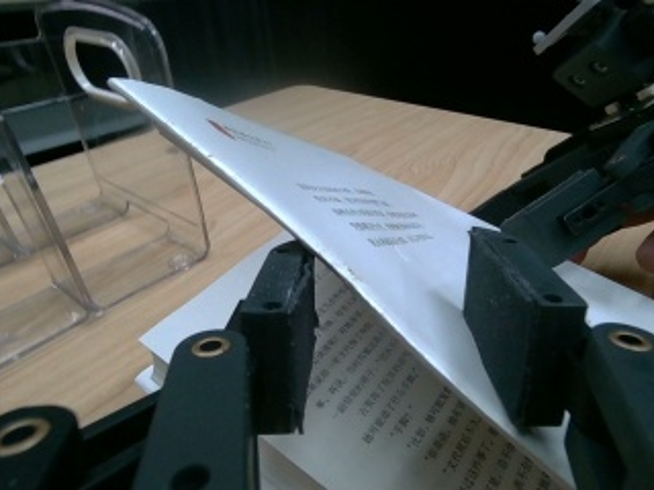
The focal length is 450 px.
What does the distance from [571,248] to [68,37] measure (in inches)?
12.12

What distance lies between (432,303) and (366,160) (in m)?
0.34

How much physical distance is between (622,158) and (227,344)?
6.25 inches

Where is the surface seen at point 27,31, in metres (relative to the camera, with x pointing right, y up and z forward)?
(-1.040, 0.744, 1.589)

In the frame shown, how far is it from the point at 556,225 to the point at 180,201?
224 mm

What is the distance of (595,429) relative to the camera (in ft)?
0.21

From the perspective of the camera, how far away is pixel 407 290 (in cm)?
9.4

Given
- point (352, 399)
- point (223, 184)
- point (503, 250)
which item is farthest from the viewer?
point (223, 184)

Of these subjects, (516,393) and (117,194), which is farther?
(117,194)

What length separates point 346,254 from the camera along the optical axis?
0.302ft

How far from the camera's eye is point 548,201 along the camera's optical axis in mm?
158

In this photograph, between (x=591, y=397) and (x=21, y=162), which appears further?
(x=21, y=162)

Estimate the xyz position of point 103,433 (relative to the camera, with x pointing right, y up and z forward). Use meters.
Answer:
(-0.031, -0.026, 0.063)

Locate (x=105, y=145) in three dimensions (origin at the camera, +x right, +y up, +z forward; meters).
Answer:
(-0.158, 0.071, 0.323)

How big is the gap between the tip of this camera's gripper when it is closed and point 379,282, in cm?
2.3

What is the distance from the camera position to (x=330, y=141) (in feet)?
1.55

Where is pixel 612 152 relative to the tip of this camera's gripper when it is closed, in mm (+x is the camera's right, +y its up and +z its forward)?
(117, 51, 86)

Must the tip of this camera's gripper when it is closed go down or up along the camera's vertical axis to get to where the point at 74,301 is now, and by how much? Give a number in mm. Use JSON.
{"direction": "down", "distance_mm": 25}

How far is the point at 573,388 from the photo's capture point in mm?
68

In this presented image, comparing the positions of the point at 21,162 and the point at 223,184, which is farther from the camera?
the point at 223,184

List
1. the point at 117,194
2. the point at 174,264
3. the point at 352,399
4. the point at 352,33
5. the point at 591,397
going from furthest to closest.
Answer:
the point at 352,33, the point at 117,194, the point at 174,264, the point at 352,399, the point at 591,397

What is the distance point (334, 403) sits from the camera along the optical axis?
0.476 ft

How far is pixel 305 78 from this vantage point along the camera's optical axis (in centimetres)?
162.3

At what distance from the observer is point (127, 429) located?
6.5cm

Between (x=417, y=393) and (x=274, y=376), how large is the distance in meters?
0.09

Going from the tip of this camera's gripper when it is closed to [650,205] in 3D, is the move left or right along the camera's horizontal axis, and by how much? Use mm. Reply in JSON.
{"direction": "right", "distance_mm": 100}

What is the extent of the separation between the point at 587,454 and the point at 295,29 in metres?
1.69
